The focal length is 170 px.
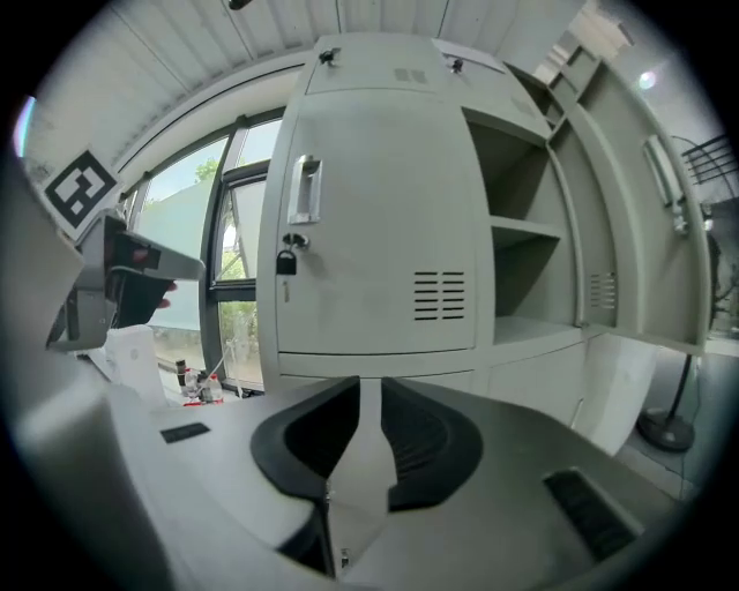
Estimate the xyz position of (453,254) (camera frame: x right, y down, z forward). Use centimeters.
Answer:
(10.7, -4.5, 20.7)

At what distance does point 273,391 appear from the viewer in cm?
20.3

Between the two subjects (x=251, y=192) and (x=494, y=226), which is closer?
(x=494, y=226)

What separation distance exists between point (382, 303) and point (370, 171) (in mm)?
176

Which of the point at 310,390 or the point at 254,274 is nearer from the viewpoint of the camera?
the point at 310,390

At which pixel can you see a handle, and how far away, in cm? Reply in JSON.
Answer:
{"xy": [304, 189], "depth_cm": 20.7}

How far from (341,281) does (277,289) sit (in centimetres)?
8.4

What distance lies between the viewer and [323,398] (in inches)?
2.94

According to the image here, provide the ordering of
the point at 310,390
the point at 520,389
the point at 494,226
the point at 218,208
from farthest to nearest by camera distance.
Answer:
the point at 218,208
the point at 494,226
the point at 520,389
the point at 310,390

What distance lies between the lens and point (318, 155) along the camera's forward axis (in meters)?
0.21

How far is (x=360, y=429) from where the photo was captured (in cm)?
21.0

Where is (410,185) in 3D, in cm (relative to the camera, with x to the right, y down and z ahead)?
(5.4, -13.9, 20.8)

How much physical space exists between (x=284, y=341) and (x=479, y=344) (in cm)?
25.8

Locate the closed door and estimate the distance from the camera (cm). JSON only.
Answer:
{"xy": [381, 208], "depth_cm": 20.7}

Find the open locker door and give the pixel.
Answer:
(654, 219)

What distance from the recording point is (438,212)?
208 millimetres

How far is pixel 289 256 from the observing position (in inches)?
6.67

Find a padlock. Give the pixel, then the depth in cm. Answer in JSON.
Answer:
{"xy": [285, 263], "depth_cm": 16.7}

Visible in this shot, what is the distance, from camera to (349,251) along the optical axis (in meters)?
0.21

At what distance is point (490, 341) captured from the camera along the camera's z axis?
206mm

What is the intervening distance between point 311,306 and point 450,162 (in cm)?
28.3
